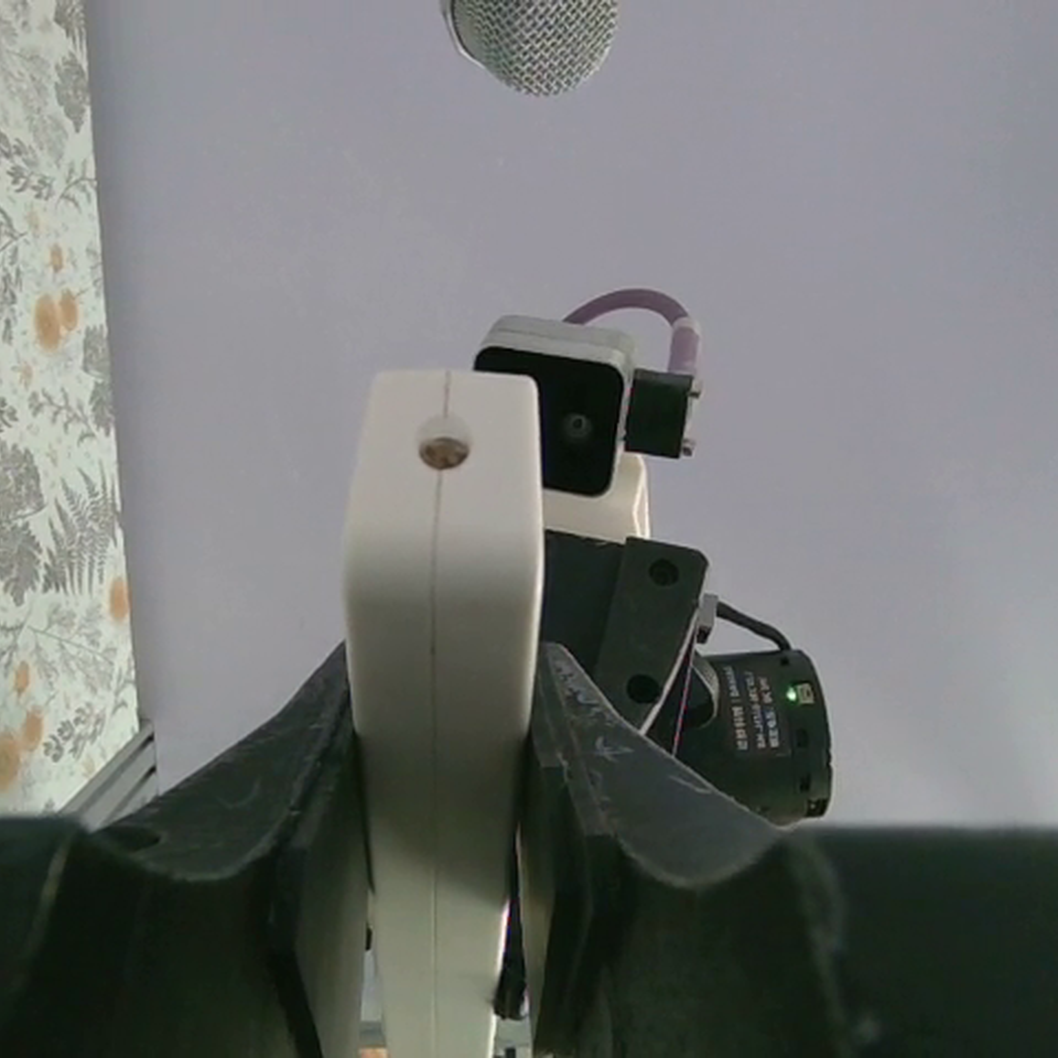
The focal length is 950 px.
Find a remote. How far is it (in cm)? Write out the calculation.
Position in the image: (441, 574)
Edge pixels: (353, 714), (527, 714)
Apparent span = 527 - 353 = 174 px
True span: about 1.9 cm
Depth = focal length * true span / apparent span = 950 * 1.9 / 174 = 10.4 cm
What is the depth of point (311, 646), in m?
0.853
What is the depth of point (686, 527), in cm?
82.6
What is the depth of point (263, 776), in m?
0.090
